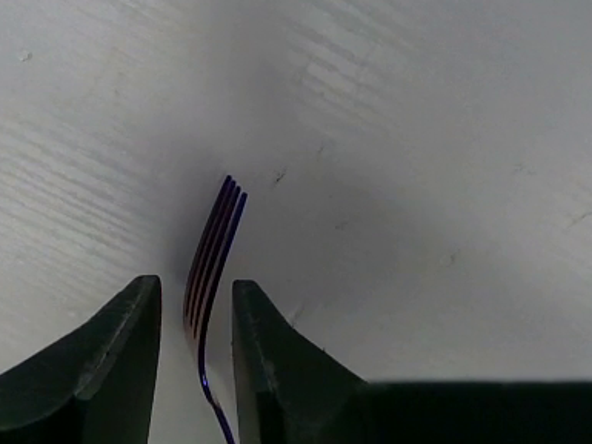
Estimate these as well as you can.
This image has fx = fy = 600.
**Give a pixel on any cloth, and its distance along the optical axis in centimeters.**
This photo doesn't show any cloth.

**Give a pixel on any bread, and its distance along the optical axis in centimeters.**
The camera can't see the bread from here.

